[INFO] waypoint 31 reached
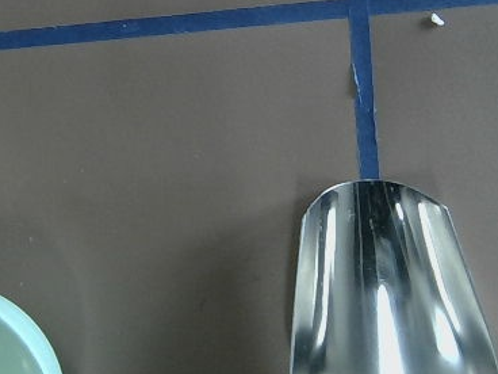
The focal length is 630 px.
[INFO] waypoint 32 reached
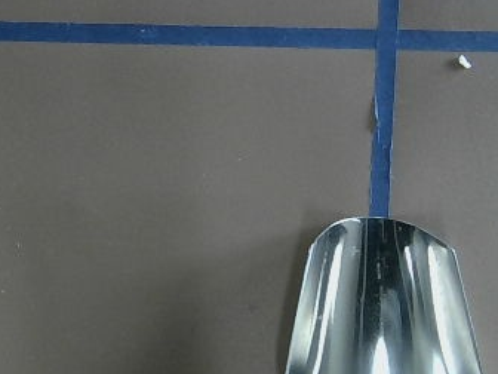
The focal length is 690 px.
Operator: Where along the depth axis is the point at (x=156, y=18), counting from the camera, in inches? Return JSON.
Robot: {"value_in": 13.7}
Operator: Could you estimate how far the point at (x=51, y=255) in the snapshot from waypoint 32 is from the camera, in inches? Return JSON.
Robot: {"value_in": 13.9}
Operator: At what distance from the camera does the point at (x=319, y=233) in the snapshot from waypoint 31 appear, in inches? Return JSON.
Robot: {"value_in": 12.6}
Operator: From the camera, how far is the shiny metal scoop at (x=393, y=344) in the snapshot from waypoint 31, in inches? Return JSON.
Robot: {"value_in": 12.3}
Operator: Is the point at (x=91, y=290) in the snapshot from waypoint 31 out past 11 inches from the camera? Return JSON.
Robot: {"value": true}
